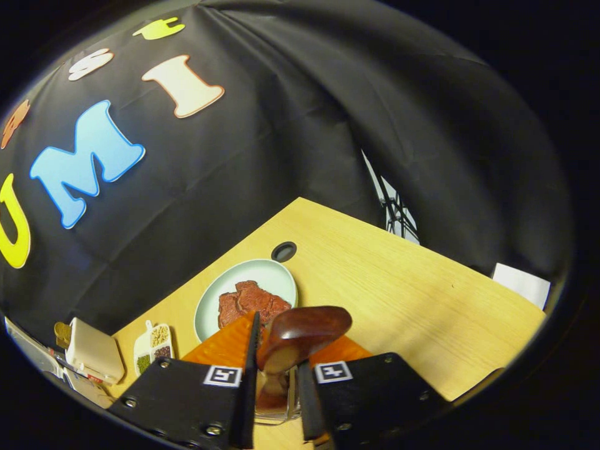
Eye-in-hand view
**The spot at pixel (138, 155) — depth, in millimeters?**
The z-distance from the camera to the spot at pixel (138, 155) is 366 millimeters.

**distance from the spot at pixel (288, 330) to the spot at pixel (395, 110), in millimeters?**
The segment joining the spot at pixel (288, 330) and the spot at pixel (395, 110) has a length of 622 millimeters.

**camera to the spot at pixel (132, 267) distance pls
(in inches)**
The camera sees the spot at pixel (132, 267) at a depth of 18.1 inches.

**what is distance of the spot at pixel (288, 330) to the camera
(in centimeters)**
Seen from the camera, the spot at pixel (288, 330) lies at a depth of 6.0 centimeters.

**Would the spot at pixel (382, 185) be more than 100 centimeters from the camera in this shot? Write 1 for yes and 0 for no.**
0

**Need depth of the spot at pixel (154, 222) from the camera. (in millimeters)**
The spot at pixel (154, 222) lies at roughly 462 millimeters from the camera.

